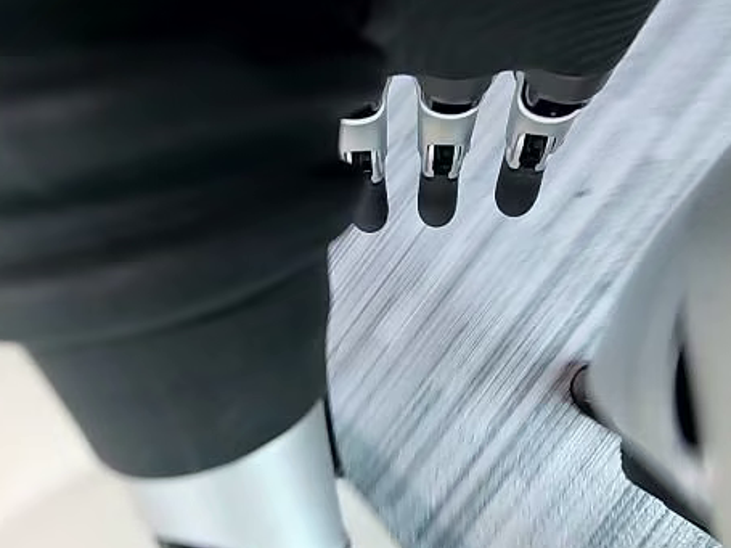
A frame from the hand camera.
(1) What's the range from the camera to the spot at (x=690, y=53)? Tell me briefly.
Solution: Roughly 0.511 meters from the viewpoint.
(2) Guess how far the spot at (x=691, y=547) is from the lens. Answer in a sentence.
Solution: The spot at (x=691, y=547) sits about 0.470 meters away.
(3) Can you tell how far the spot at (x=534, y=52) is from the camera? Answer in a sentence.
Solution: The spot at (x=534, y=52) sits about 0.077 meters away.
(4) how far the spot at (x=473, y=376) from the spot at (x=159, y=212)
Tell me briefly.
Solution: Best guess: 0.578 meters.
